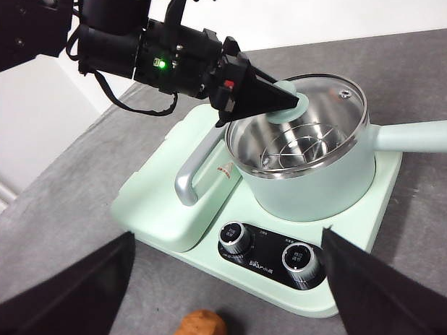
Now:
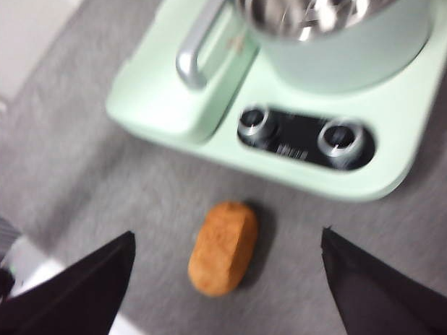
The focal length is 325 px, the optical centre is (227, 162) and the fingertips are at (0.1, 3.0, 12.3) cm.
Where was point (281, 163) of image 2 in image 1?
[251, 275]
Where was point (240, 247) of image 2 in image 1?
out of view
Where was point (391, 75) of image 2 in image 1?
[341, 211]
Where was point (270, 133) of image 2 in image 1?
[244, 248]
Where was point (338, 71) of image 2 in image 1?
[300, 202]
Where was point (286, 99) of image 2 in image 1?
[259, 220]
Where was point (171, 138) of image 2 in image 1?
[162, 243]
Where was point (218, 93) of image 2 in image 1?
[206, 209]
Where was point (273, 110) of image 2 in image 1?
[248, 228]
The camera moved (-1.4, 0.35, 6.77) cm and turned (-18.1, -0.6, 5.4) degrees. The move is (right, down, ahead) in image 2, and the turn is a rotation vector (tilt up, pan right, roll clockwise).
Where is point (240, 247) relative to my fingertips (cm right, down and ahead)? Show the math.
Match in image 1: out of view, so can't triangulate
Estimated depth ≈ 30.6 cm
Right of the camera = (x − centre x) × depth ÷ focal length = (240 − 227) × 30.6 ÷ 325 = 1.2 cm
Down from the camera = (y − centre y) × depth ÷ focal length = (247 − 162) × 30.6 ÷ 325 = 8.0 cm
From the fingertips = (right, down, depth) − fingertips = (1.2, 8.0, 30.6) − (0.1, 3.0, 12.3) = (1.1, 5.0, 18.3) cm
Between the fingers? no
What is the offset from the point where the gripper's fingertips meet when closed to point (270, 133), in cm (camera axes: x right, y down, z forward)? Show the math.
Match in image 1: (244, 248)
Lens distortion: small
Corrected for the turn = (244, 248) rotated by (18.1, 0.6, -5.4) degrees = (250, 141)
Parallax in x = 250 − 270 = -20 px
Pixels from centre = 250 − 227 = 23 px
Depth = (focal length × move right − pixels from centre × move ahead) ÷ parallax = (325 × (-1.4) − 23 × 6.77) ÷ (-20) = (-455 − 155.71) ÷ (-20) = -610.71 ÷ (-20) = 30.5 cm
Right of the camera = (x − centre x) × depth ÷ focal length = (270 − 227) × 30.5 ÷ 325 = 4.0 cm
Down from the camera = (y − centre y) × depth ÷ focal length = (133 − 162) × 30.5 ÷ 325 = -2.7 cm
From the fingertips = (right, down, depth) − fingertips = (4.0, -2.7, 30.5) − (0.1, 3.0, 12.3) = (3.9, -5.7, 18.2) cm
Between the fingers? no
